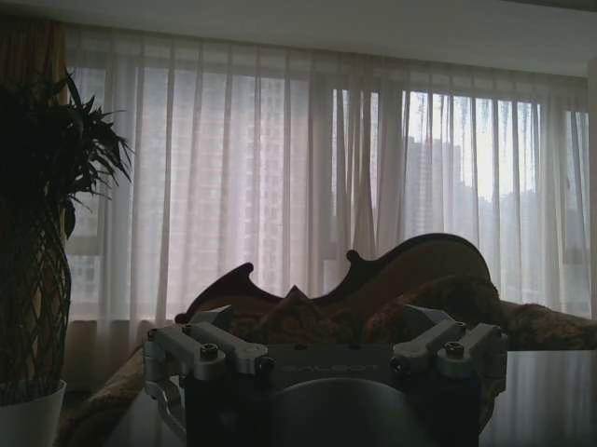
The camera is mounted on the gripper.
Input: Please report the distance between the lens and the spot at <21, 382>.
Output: I'd estimate 5.4 feet.
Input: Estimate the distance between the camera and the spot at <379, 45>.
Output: The spot at <379, 45> sits about 7.6 feet away.
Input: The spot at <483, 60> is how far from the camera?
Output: Its depth is about 8.0 feet.
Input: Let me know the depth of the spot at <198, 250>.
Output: About 7.8 feet.
